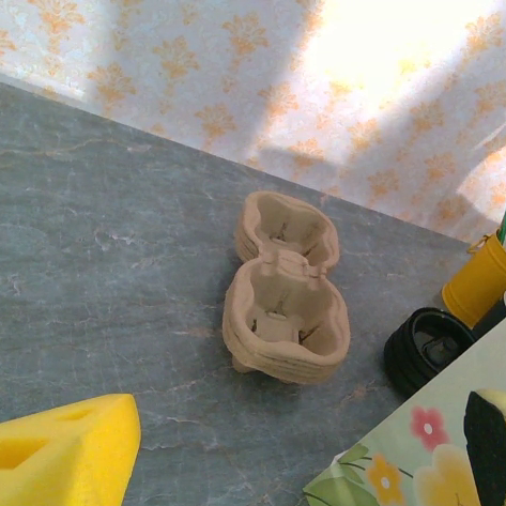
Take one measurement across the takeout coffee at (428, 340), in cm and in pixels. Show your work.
Physical span ~ 9.5 cm
Edge pixels: (388, 375), (455, 317)
Span in pixels = sqrt((455 - 388)**2 + (375 - 317)**2) = 89 px
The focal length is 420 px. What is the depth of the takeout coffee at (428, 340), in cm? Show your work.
Distance = focal length * physical span / span in pixels = 420 * 9.5 / 89 = 44.8 cm
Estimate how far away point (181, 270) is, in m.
0.426
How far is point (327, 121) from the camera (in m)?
0.615
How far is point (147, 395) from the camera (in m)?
0.322
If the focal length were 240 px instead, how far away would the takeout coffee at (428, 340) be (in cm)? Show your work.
Distance = focal length * physical span / span in pixels = 240 * 9.5 / 89 = 25.6 cm
